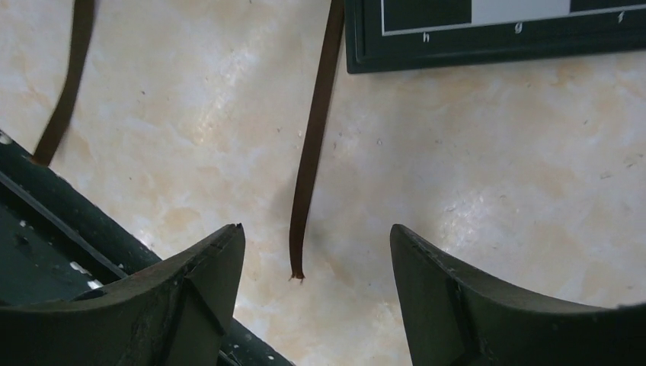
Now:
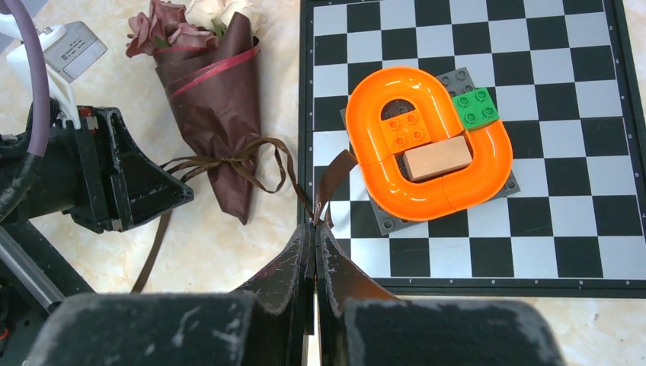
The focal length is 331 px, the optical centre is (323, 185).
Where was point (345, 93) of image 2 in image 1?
out of view
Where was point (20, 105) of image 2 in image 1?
out of view
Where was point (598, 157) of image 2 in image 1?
out of view
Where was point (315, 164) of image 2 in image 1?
out of view
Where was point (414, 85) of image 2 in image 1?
out of view
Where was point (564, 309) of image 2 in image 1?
out of view
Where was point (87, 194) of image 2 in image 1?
moved
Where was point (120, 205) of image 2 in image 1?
out of view
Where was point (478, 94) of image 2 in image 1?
out of view
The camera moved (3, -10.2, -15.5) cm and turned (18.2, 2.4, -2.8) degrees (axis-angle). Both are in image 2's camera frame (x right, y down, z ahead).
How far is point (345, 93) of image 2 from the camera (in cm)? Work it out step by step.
Match in image 1: out of view, so can't triangulate
Depth ≈ 33.6 cm
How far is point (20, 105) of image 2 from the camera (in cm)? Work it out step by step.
Match in image 1: out of view, so can't triangulate
Depth ≈ 41.5 cm
